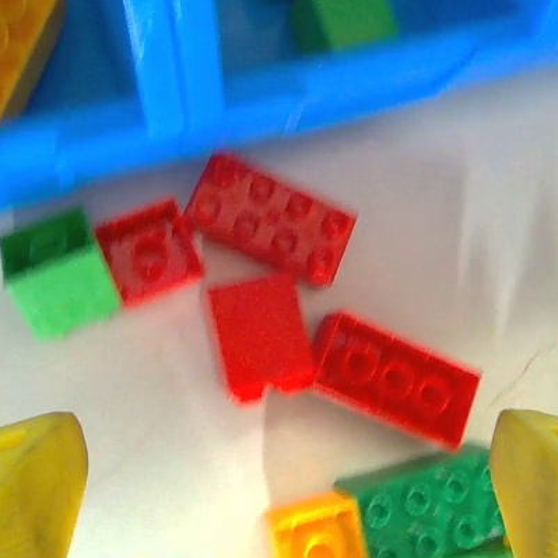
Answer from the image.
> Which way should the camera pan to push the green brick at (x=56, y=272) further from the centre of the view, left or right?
right
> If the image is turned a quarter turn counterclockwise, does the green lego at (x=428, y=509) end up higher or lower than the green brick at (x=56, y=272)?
higher
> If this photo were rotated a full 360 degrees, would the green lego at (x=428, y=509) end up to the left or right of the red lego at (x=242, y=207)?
right
